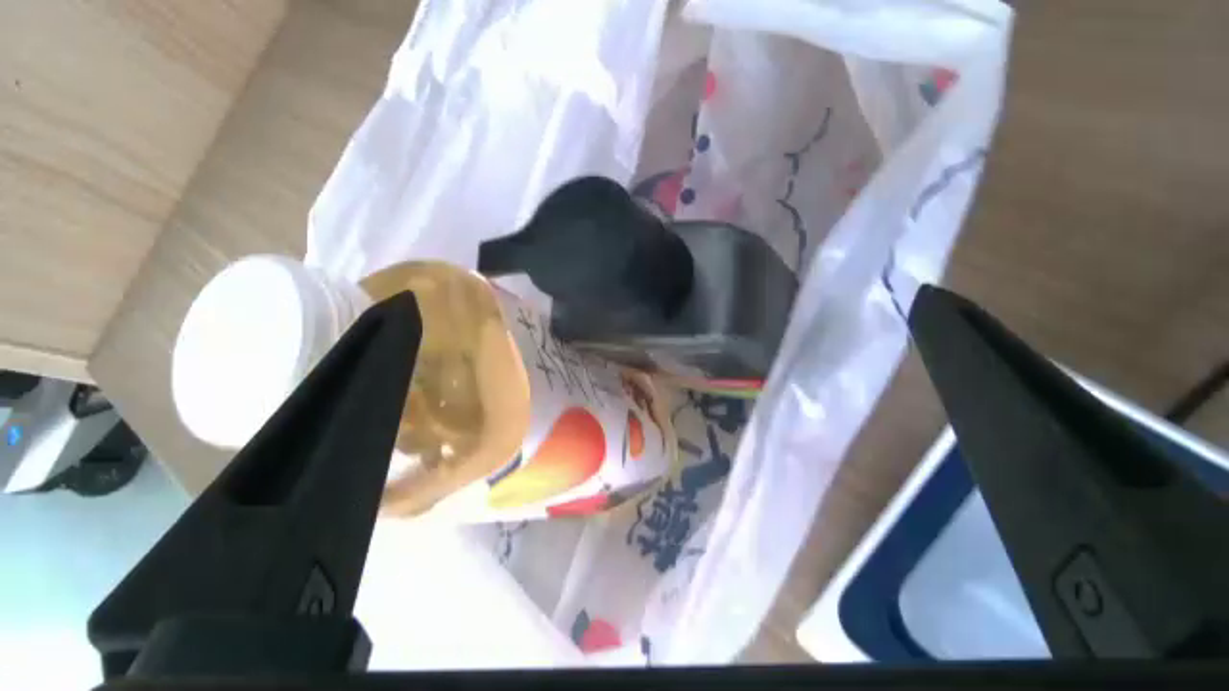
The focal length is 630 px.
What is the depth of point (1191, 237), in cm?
20.3
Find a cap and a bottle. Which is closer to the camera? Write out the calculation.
Cap: pixel (271, 313), depth: about 12.7 cm
Bottle: pixel (534, 432), depth: about 16.7 cm
Comparison: 12.7 < 16.7
Closer to the camera: cap
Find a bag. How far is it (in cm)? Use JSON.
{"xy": [788, 116], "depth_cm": 25.3}
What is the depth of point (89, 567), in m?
1.447
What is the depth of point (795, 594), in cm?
22.2
